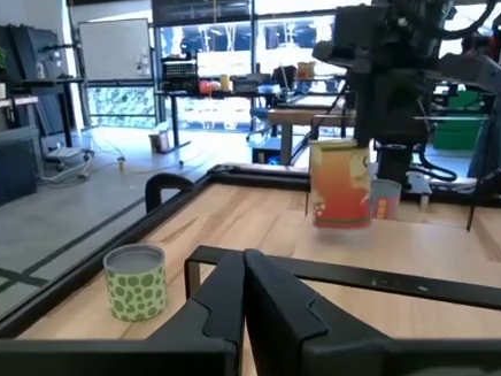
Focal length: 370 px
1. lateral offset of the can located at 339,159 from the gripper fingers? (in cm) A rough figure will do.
Close to 13 centimeters to the right.
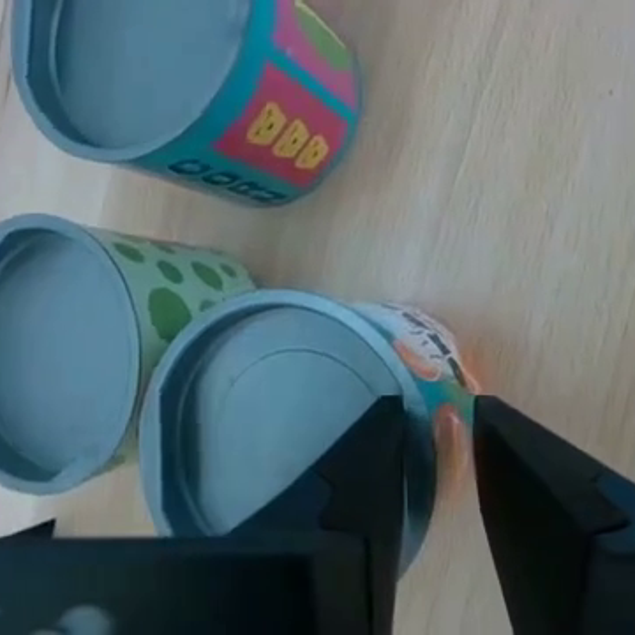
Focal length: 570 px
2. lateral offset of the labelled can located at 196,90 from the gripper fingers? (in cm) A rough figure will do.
Close to 5 centimeters to the left.
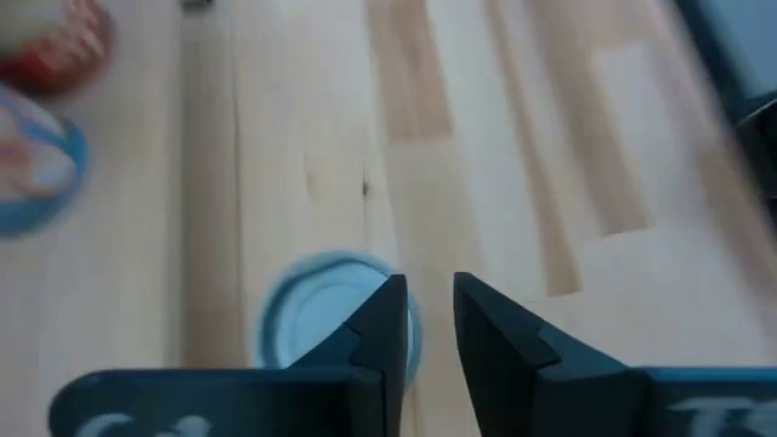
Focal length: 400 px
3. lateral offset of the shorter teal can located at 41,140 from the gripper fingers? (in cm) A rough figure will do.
Close to 17 centimeters to the left.
